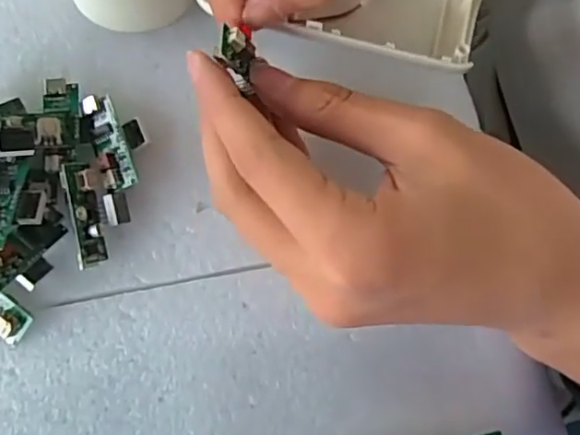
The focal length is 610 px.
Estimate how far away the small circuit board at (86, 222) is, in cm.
23.3
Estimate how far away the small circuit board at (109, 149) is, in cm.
24.4
